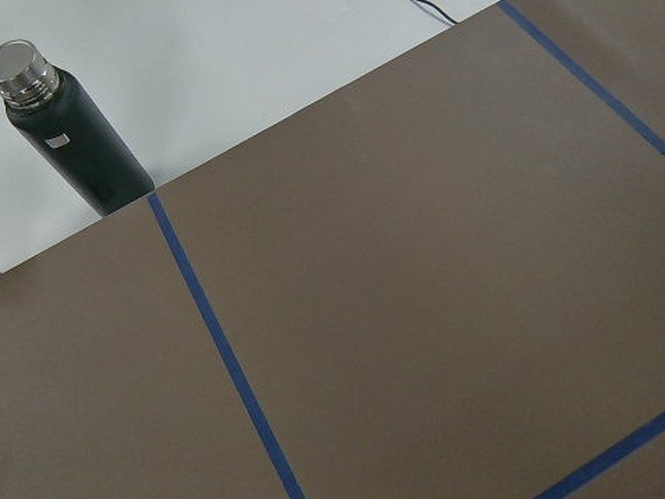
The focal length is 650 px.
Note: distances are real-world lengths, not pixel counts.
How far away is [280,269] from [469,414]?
0.636 feet

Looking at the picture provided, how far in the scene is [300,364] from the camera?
0.514 meters

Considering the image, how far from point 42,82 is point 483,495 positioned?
18.95 inches

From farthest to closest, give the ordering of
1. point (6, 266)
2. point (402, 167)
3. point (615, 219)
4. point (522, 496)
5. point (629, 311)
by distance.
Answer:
1. point (6, 266)
2. point (402, 167)
3. point (615, 219)
4. point (629, 311)
5. point (522, 496)

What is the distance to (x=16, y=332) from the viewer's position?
572 mm

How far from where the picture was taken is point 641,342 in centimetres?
47.7

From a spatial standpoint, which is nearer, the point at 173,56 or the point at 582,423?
the point at 582,423

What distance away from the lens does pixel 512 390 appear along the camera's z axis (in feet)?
1.567

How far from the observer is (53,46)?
898 mm

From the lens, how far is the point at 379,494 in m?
0.461

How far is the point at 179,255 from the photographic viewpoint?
0.580 meters

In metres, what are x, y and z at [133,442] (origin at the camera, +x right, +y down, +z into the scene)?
(-0.154, 0.150, 0.509)

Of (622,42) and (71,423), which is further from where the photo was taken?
(622,42)

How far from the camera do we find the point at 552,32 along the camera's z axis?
2.044 feet

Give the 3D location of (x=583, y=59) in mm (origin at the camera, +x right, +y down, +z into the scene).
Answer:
(236, -179, 602)

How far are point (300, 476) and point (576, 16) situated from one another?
19.54 inches

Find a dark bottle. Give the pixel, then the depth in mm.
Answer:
(74, 128), 586 mm

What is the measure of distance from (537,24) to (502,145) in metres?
0.150
